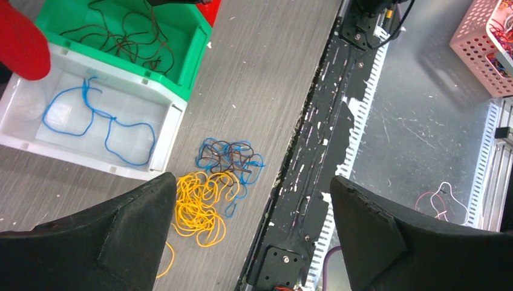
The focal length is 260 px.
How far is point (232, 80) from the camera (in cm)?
43.5
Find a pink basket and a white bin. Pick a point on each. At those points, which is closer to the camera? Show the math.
Pink basket: pixel (470, 43), depth ≈ 57.1 cm
White bin: pixel (136, 99), depth ≈ 38.1 cm
Compare the depths: 38.1 < 57.1
Closer to the camera: white bin
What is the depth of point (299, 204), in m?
0.464
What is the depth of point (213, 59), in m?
0.427
